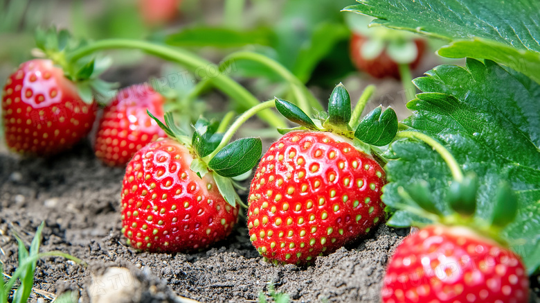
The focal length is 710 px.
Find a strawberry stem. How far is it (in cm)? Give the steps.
Position in the image: (189, 64)
Edge pixels: (77, 49), (284, 122)
Size in pixels = √((284 − 77)² + (122 − 49)²) = 219 px
Physical size ≈ 7.1 cm
Depth = focal length × physical size ÷ size in pixels = 710 × 7.1 ÷ 219 = 23.0 cm
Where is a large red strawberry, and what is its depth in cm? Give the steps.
Position in the image: (317, 186)
Edge pixels: (273, 259), (379, 108)
Size in pixels = √((379 − 273)² + (259 − 108)²) = 184 px
Physical size ≈ 4.4 cm
Depth = focal length × physical size ÷ size in pixels = 710 × 4.4 ÷ 184 = 17.0 cm
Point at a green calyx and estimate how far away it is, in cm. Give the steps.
Position in the image: (345, 119)
Edge pixels: (275, 107), (396, 126)
Size in pixels = √((396 − 275)² + (126 − 107)²) = 122 px
Physical size ≈ 2.9 cm
Depth = focal length × physical size ÷ size in pixels = 710 × 2.9 ÷ 122 = 16.9 cm
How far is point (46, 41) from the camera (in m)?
0.219
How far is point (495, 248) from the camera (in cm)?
13.3
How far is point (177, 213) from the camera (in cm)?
17.7
